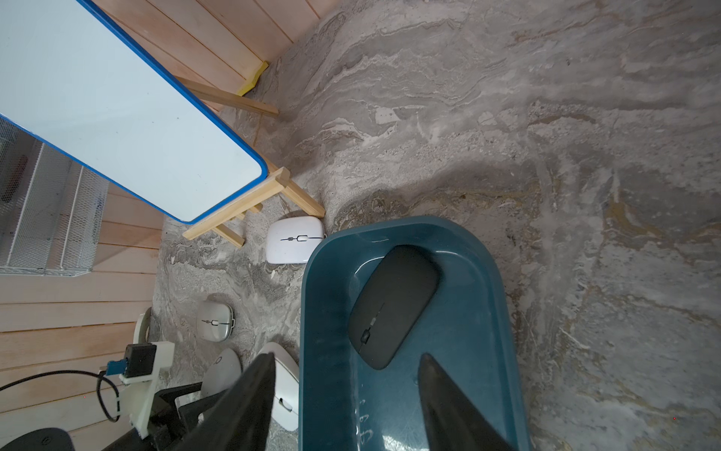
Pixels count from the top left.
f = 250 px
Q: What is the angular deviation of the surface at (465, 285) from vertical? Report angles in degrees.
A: 84 degrees
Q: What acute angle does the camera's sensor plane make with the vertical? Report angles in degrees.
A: 54 degrees
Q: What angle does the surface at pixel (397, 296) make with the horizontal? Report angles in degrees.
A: 5 degrees
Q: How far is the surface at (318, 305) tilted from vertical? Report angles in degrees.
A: 9 degrees
